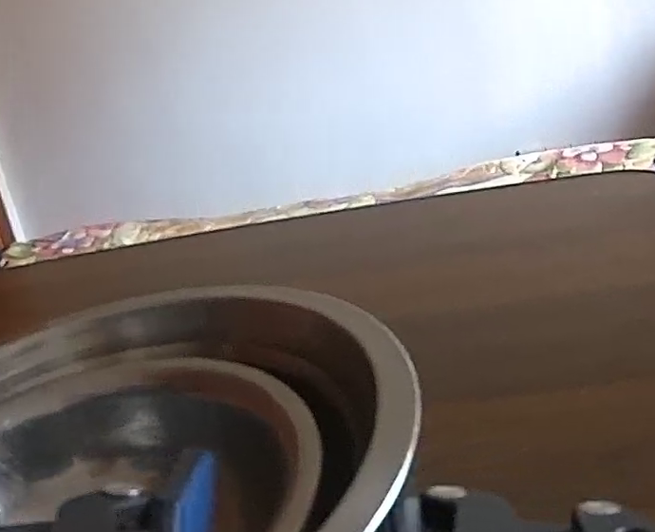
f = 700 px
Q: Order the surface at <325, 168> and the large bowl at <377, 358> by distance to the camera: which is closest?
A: The large bowl at <377, 358>.
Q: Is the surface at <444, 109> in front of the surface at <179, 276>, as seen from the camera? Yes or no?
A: No.
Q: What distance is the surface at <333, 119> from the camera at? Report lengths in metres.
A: Roughly 2.16 metres.
